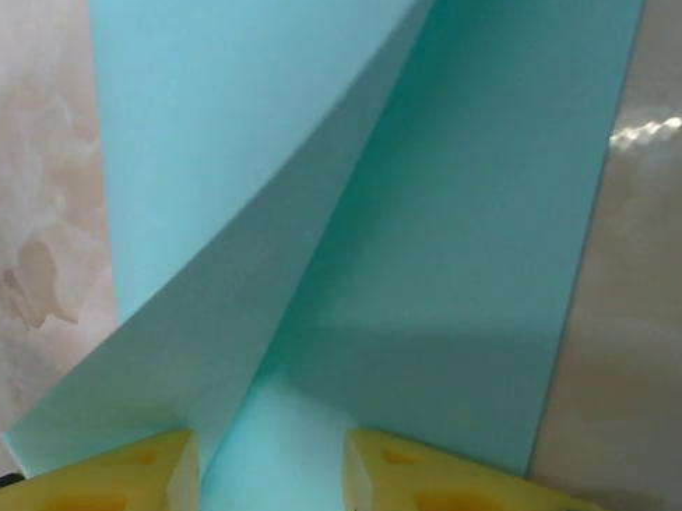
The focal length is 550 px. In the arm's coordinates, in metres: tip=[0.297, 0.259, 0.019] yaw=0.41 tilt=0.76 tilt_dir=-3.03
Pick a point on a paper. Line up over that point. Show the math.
Paper: pixel (422, 324)
Where the gripper would land: (303, 434)
Offset right in the picture: about 0.020 m
Offset up in the picture: about 0.026 m
Picture right, in the arm's axes = (cos(yaw), sin(yaw)) = (cos(0.41), sin(0.41)) = (0.917, 0.399)
Picture up, in the arm's axes = (-sin(yaw), cos(yaw)) = (-0.399, 0.917)
Move = offset right * picture right + offset up * picture up = 0.020 * (0.917, 0.399) + 0.026 * (-0.399, 0.917) = (0.008, 0.032) m
Target = tip + move = (0.297, 0.259) + (0.008, 0.032) = (0.305, 0.291) m
Length of the move = sqrt(0.008^2 + 0.032^2) = 0.033 m
Lined up to begin with (within 0.02 m)? 0.033 >= 0.02, so no
